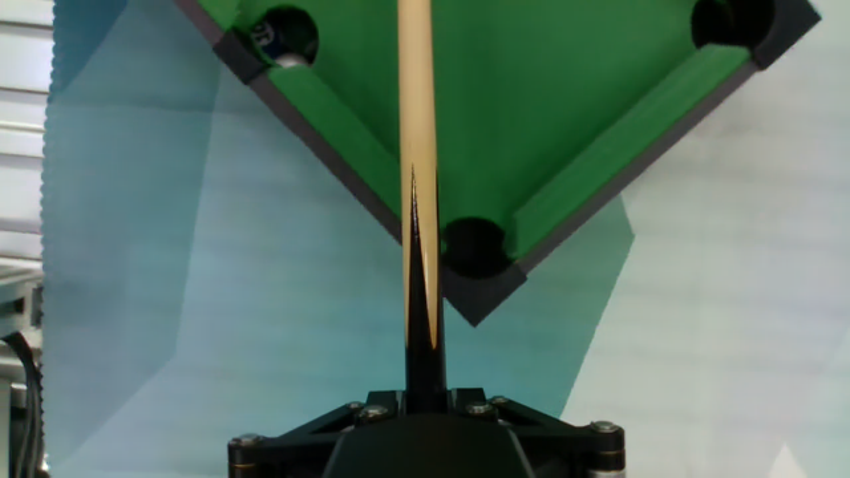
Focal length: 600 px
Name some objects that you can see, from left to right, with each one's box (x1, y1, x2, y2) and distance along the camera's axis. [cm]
1. green mini pool table: [175, 0, 819, 324], 31.8 cm
2. dark billiard ball: [251, 8, 319, 68], 33.6 cm

